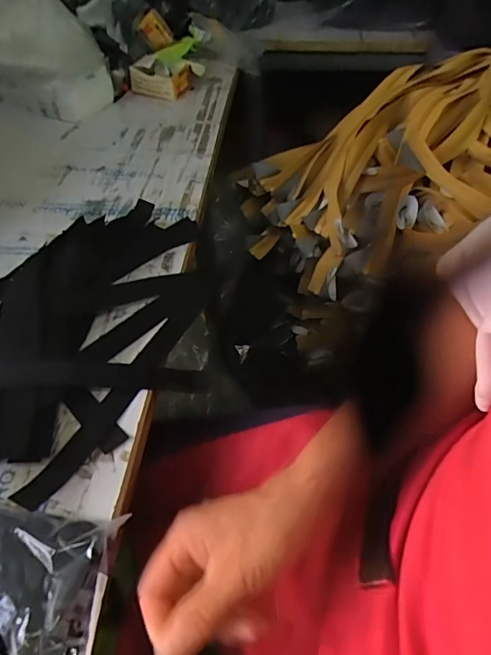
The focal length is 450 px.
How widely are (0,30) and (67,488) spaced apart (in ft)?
2.412

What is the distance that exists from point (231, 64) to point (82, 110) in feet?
1.107

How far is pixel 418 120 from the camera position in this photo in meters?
0.588

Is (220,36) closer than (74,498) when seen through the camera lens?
No

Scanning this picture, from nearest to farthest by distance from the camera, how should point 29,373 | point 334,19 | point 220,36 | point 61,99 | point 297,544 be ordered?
1. point 297,544
2. point 29,373
3. point 61,99
4. point 220,36
5. point 334,19

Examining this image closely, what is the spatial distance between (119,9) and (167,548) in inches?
37.08

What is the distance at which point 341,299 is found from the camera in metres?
0.720

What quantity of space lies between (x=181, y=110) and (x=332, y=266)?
1.267 feet

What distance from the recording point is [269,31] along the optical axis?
101.6 cm

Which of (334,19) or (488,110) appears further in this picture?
(334,19)

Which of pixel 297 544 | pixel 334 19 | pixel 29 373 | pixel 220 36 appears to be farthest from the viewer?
pixel 334 19

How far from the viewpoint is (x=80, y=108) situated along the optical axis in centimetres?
76.8

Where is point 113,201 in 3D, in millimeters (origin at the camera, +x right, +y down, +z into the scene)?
(-185, -177, 629)

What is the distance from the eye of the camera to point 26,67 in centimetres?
74.1

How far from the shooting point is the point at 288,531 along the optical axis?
26.8 centimetres

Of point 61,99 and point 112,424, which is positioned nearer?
point 112,424

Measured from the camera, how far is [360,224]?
2.067 feet

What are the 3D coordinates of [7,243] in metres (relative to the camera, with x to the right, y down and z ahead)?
(-0.306, -0.109, 0.576)

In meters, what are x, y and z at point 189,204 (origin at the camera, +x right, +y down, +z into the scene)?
(-0.078, -0.170, 0.619)

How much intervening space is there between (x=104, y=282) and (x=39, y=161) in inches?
11.78

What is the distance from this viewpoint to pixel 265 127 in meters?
1.307

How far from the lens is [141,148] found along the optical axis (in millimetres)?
723

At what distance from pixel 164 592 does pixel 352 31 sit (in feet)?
3.893
